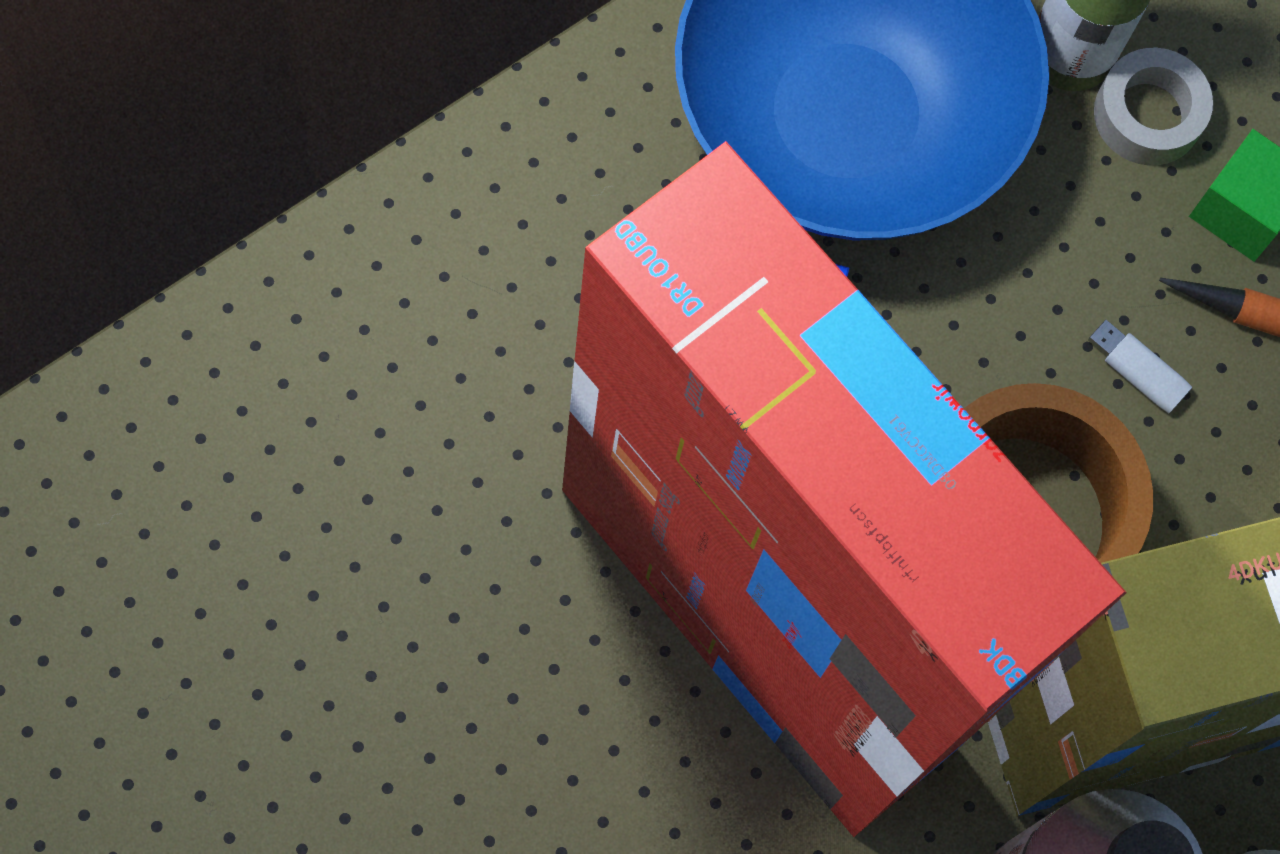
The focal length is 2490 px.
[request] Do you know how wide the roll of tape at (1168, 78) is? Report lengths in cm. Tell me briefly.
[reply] roughly 5.1cm
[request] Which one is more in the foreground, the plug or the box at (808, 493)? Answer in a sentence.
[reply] That would be the box.
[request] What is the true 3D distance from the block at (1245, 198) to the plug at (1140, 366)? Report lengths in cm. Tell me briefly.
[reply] About 8.9cm, straight-line.
